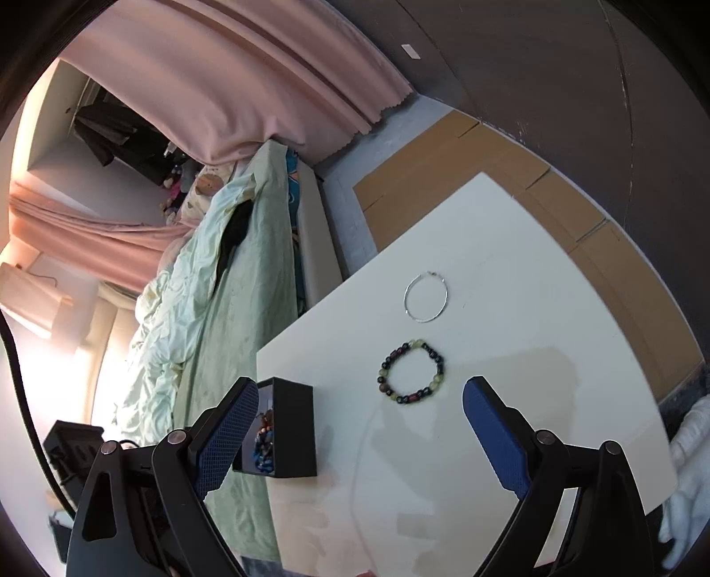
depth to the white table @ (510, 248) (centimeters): 21.3
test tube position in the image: not in frame
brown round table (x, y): no brown round table in this image
